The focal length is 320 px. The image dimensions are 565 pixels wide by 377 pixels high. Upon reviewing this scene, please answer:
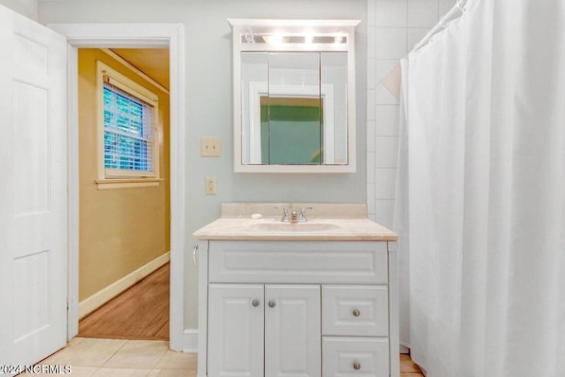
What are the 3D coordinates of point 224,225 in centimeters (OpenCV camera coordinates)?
(-30, 19, 167)

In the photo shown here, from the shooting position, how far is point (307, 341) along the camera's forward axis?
4.68 feet

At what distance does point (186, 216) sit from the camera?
2024mm

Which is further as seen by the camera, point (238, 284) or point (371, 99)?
point (371, 99)

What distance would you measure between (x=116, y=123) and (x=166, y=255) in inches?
68.2

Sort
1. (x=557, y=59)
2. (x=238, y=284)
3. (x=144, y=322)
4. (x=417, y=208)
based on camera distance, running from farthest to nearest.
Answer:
(x=144, y=322), (x=417, y=208), (x=238, y=284), (x=557, y=59)

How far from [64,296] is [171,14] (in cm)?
190

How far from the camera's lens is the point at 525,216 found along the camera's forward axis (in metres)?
0.90

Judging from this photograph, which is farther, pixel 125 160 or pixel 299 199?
pixel 125 160

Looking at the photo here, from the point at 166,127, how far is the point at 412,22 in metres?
3.05

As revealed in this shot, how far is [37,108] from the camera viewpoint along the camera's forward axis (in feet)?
6.05

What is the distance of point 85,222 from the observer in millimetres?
2519

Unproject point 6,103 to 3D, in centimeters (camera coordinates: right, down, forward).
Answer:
(-142, -44, 166)

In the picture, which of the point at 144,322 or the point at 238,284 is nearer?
the point at 238,284

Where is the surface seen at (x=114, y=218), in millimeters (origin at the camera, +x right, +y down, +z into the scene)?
(-1507, 266, 2888)

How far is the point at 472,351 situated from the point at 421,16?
6.15 ft

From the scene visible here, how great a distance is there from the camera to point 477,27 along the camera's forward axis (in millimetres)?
1141

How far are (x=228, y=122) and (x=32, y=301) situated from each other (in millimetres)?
1512

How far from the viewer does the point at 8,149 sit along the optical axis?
1685 mm

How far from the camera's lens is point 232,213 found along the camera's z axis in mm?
2003

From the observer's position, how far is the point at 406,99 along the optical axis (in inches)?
73.1

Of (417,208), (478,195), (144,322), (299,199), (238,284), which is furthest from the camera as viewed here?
(144,322)

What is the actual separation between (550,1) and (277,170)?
1407 mm
